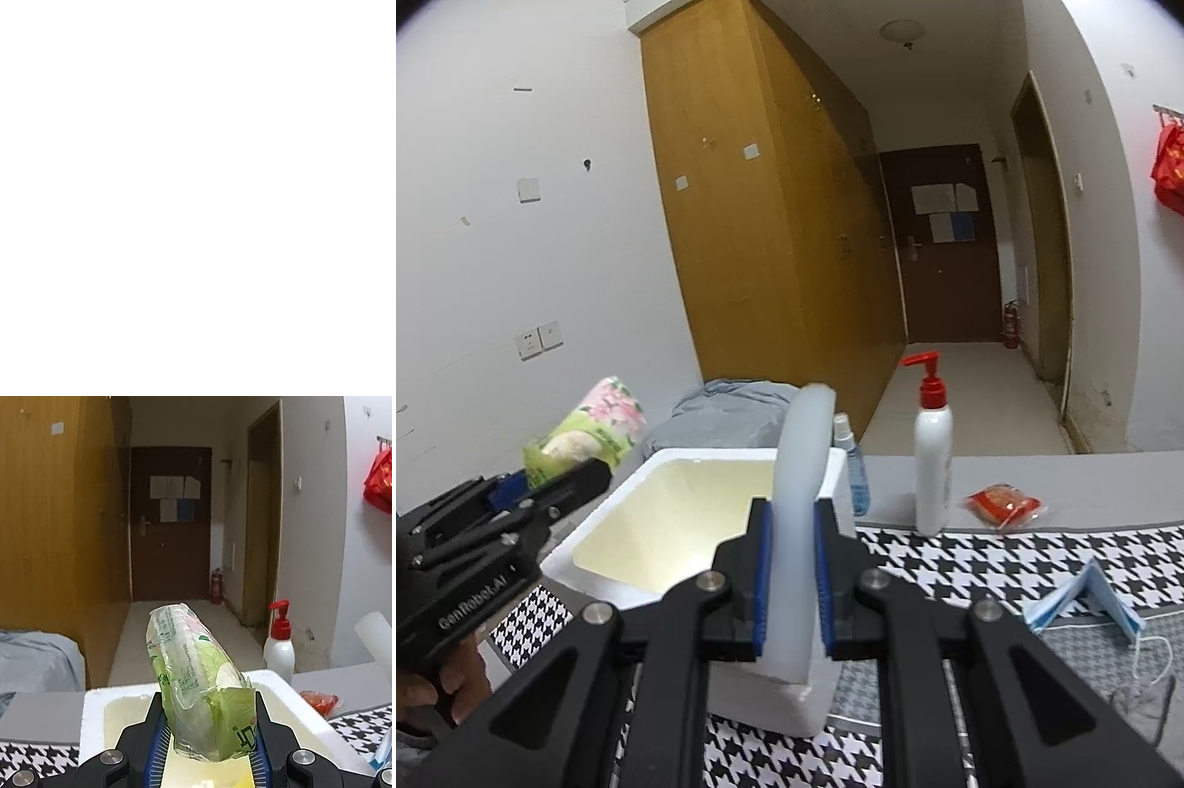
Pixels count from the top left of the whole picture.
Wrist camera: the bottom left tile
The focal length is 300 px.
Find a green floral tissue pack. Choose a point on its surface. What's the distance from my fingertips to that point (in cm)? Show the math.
Where the fingertips would meet: pixel (205, 700), depth ≈ 13.1 cm
Green floral tissue pack: pixel (196, 681), depth ≈ 10.5 cm
Ahead = object depth − fingertip depth = 10.5 − 13.1 = -2.6 cm
Right of the fingertips ≈ -0.3 cm
Down from the fingertips ≈ -1.4 cm
Total distance = √(ahead² + right² + down²) = √((-2.6)² + (-0.3)² + (-1.4)²) = 3.0 cm
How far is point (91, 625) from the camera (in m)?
1.60
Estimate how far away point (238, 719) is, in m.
0.10
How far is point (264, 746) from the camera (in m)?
0.09
